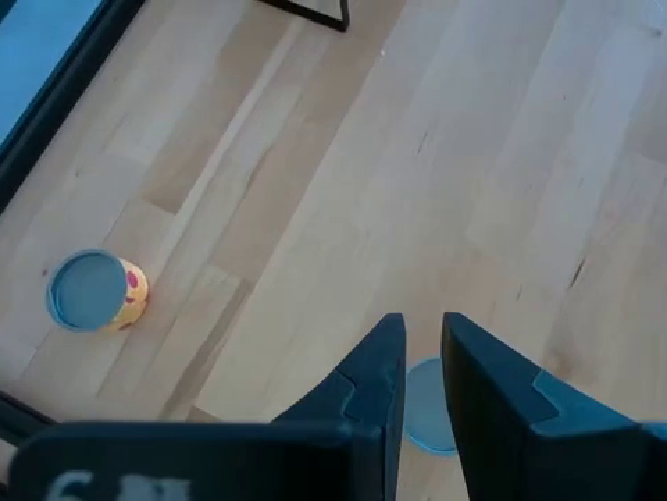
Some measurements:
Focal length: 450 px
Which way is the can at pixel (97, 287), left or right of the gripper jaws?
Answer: Left
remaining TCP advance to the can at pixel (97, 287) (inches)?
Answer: 8.8 in
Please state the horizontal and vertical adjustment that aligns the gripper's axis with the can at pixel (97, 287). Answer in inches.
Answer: Left 9.1 in, then down 3.5 in
